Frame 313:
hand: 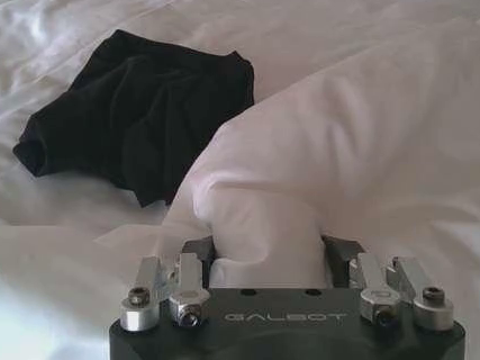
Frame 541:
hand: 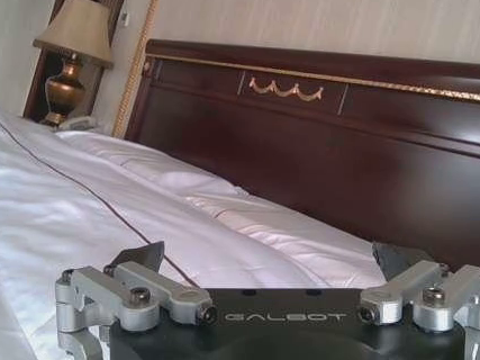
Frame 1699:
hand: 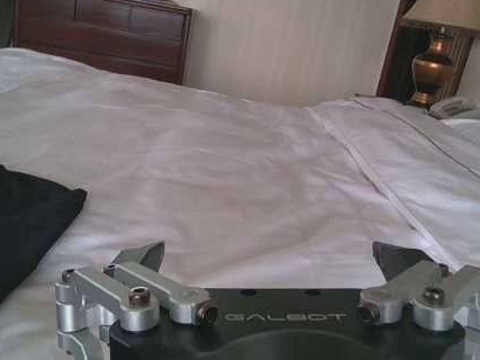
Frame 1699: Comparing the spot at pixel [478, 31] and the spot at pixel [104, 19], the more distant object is the spot at pixel [104, 19].
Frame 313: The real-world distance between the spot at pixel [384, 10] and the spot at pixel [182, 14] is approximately 412 millimetres.
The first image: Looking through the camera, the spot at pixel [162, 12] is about 787 millimetres away.
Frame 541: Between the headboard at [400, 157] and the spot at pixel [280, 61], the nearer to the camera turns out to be the headboard at [400, 157].
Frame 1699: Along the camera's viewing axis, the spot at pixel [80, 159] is 739 millimetres out.
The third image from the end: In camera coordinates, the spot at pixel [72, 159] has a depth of 464 millimetres.
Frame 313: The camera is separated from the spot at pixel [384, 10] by 869 millimetres.
